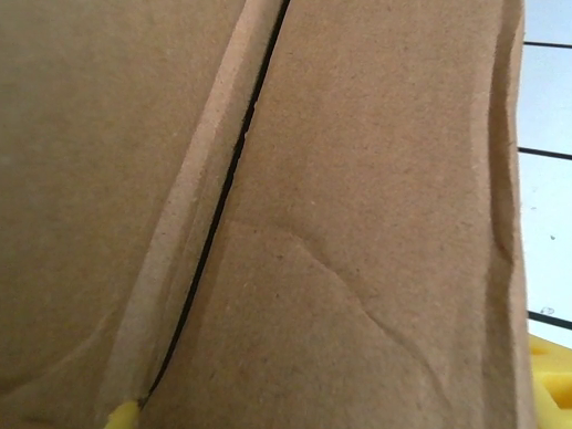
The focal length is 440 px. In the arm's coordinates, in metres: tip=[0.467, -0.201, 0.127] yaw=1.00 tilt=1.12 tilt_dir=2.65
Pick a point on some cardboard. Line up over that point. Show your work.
Cardboard: pixel (356, 321)
Spot straight below the gripper: (342, 350)
Error right in the picture ≈ 0.008 m
Error up in the picture ≈ -0.009 m, ignoring height (the point only appears above the landing spot because of the viewpoint)
Picture right, in the arm's axes = (cos(yaw), sin(yaw)) = (cos(1.00), sin(1.00)) = (0.540, 0.841)
Picture up, in the arm's axes = (-sin(yaw), cos(yaw)) = (-0.841, 0.540)
Move = error right × picture right + error up × picture up = 0.008 × (0.540, 0.841) + (-0.009) × (-0.841, 0.540) = (0.012, 0.002) m
Goal = tip + move = (0.467, -0.201) + (0.012, 0.002) = (0.479, -0.199) m
Distance to move = √(0.012² + 0.002²) = 0.012 m
Lined up already (within 0.02 m)? 0.012 < 0.02, so yes
